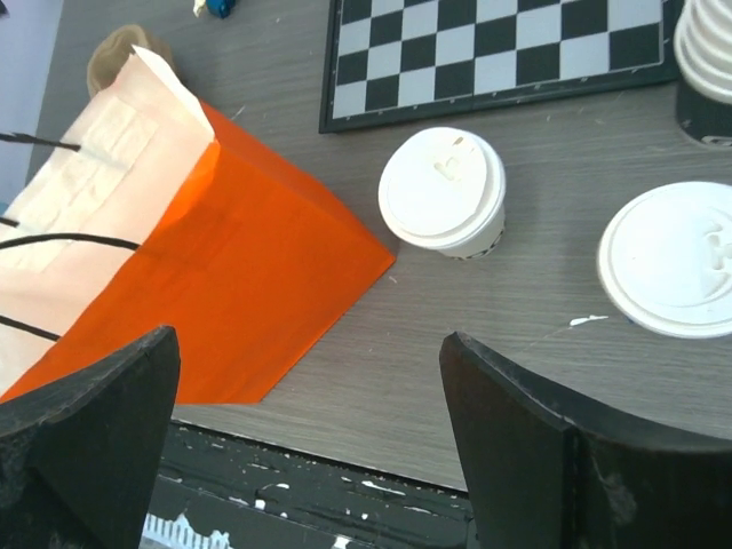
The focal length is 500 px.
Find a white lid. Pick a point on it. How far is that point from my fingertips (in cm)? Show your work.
Where the fingertips would meet: pixel (308, 341), depth ≈ 14.9 cm
White lid: pixel (697, 254), depth ≈ 26.7 cm
Ahead = object depth - fingertip depth = 26.7 - 14.9 = 11.8 cm
Right of the fingertips ≈ 20.9 cm
Down from the fingertips ≈ -3.2 cm
Distance = sqrt(ahead^2 + right^2 + down^2) = sqrt(11.8^2 + 20.9^2 + (-3.2)^2) = 24.2 cm
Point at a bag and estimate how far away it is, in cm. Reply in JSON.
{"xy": [255, 262], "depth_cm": 33.0}
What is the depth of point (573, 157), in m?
0.417
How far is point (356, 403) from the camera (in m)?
0.472
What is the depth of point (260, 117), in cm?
58.9
